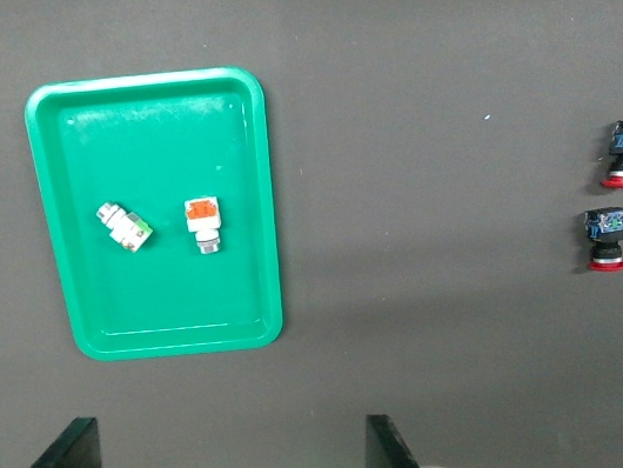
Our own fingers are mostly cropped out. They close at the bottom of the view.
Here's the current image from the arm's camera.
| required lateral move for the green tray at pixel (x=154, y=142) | Left. |
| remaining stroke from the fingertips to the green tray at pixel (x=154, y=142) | 0.386 m. |
